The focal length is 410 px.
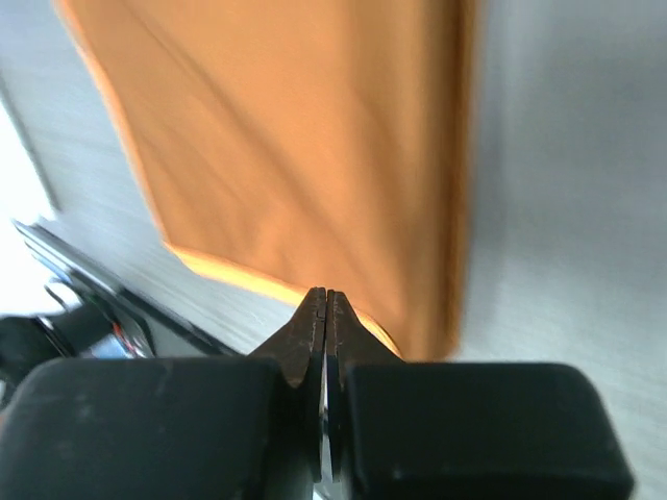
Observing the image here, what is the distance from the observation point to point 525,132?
0.407 feet

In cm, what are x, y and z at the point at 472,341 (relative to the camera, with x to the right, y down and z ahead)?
(6.0, 4.0, 17.9)

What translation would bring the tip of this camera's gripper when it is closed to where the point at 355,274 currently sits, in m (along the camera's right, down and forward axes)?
(0.013, -0.005, 0.055)

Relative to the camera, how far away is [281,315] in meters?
0.273

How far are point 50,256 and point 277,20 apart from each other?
655mm

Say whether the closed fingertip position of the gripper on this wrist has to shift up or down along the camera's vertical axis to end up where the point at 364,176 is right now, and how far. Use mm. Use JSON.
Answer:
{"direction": "up", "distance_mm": 48}

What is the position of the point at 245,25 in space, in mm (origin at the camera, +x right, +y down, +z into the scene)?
(-38, -94, 170)

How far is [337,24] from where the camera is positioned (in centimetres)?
14.4

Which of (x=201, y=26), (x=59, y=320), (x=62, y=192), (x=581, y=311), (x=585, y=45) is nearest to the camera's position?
(x=585, y=45)

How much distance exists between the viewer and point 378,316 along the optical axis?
209mm

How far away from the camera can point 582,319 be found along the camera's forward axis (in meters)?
0.142

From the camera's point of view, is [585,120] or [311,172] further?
[311,172]

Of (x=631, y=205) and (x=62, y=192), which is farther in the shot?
(x=62, y=192)

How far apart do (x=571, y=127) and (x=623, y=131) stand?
13mm

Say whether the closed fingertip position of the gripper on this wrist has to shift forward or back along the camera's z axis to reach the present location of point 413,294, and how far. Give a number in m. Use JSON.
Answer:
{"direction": "forward", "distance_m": 0.037}

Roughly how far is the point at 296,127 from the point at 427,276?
0.087 metres

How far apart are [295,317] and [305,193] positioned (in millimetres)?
98

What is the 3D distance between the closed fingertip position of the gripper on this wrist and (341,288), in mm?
68

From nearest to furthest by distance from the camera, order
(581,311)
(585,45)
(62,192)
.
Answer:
(585,45)
(581,311)
(62,192)

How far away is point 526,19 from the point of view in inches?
4.31

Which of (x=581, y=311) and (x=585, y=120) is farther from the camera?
(x=581, y=311)

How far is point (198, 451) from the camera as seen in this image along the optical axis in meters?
0.030

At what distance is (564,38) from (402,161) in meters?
0.064

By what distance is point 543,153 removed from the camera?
124 millimetres

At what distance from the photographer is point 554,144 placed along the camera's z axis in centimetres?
12.0

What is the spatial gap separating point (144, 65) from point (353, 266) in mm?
166

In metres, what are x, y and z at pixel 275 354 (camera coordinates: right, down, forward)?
(-0.012, 0.022, 0.084)
